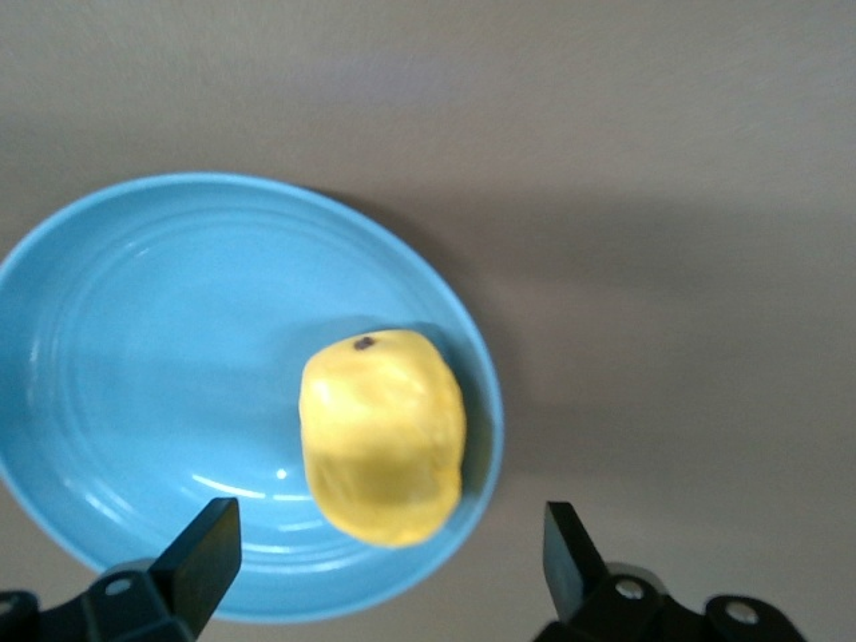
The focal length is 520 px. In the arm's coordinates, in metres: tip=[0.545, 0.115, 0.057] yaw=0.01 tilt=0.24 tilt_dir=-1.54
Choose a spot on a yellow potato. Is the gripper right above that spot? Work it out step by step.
Yellow potato: pixel (381, 404)
Going straight down, the gripper lands at: (399, 483)
Gap right in the picture ≈ -0.005 m
Gap up in the picture ≈ 0.030 m
Picture right, in the arm's axes = (cos(yaw), sin(yaw)) = (cos(0.01), sin(0.01)) = (1.000, 0.010)
Picture up, in the arm's axes = (-sin(yaw), cos(yaw)) = (-0.010, 1.000)
Move = gap right × picture right + gap up × picture up = -0.005 × (1.000, 0.010) + 0.030 × (-0.010, 1.000) = (-0.005, 0.030) m
Target = tip + move = (0.545, 0.115) + (-0.005, 0.030) = (0.540, 0.145) m
Distance to move = √((-0.005)² + 0.030²) = 0.030 m
Lined up (within 0.02 m)? 0.030 ≥ 0.02, so no
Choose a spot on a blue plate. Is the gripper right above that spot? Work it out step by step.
Blue plate: pixel (167, 306)
Going straight down, the gripper lands at: (399, 483)
Gap right in the picture ≈ -0.088 m
Gap up in the picture ≈ 0.051 m
Picture right, in the arm's axes = (cos(yaw), sin(yaw)) = (cos(0.01), sin(0.01)) = (1.000, 0.010)
Picture up, in the arm's axes = (-sin(yaw), cos(yaw)) = (-0.010, 1.000)
Move = gap right × picture right + gap up × picture up = -0.088 × (1.000, 0.010) + 0.051 × (-0.010, 1.000) = (-0.089, 0.050) m
Target = tip + move = (0.545, 0.115) + (-0.089, 0.050) = (0.456, 0.165) m
Distance to move = √((-0.089)² + 0.050²) = 0.102 m
Lined up (within 0.02 m)? 0.102 ≥ 0.02, so no
